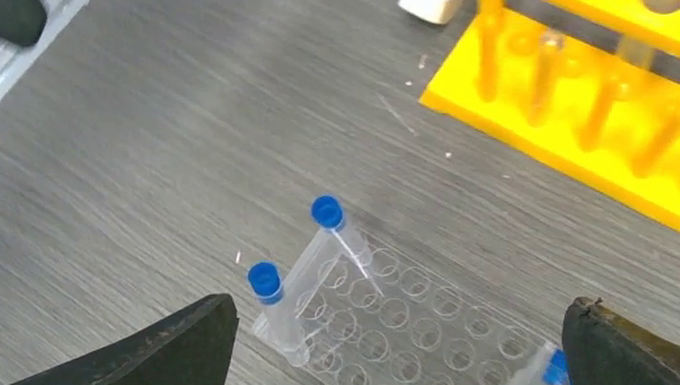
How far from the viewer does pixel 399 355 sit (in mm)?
298

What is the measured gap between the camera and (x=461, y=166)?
33.2 cm

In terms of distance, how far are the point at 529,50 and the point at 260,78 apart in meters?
0.17

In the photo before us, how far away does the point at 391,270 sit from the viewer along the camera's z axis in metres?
0.32

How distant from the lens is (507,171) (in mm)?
325

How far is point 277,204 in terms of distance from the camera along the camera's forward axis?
0.35 m

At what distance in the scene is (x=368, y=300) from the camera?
312 mm

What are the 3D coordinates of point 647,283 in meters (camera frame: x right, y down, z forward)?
(0.165, 0.048, 0.284)

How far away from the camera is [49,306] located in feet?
1.18

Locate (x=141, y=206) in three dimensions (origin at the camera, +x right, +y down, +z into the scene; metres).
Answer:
(-0.122, 0.010, 0.370)

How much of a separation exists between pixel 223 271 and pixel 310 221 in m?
0.06

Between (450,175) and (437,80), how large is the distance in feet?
0.19

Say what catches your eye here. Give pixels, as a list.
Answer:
- clear rack [414,365]

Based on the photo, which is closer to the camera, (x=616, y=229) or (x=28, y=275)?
(x=616, y=229)

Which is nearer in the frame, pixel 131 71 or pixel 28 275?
pixel 28 275

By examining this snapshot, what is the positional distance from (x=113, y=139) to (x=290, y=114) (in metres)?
0.12

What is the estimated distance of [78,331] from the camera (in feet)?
1.14

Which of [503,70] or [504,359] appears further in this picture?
[503,70]
